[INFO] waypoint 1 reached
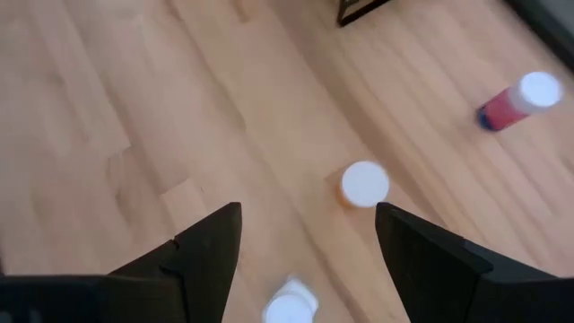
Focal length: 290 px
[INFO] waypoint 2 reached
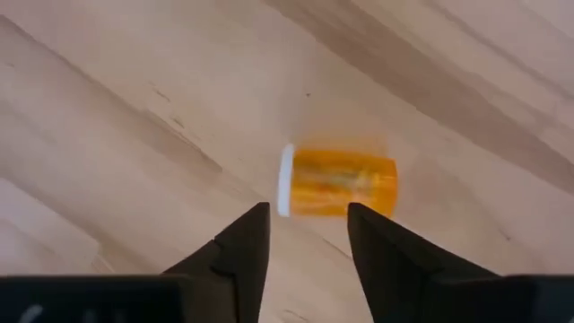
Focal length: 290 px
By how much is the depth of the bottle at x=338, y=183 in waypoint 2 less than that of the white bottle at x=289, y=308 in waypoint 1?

0.083 m

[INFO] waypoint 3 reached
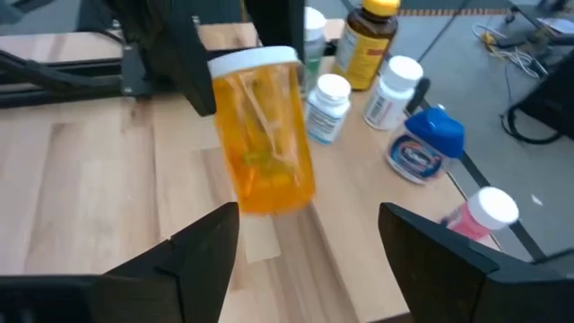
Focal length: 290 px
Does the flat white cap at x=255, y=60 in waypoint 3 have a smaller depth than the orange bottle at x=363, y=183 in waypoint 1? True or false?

true

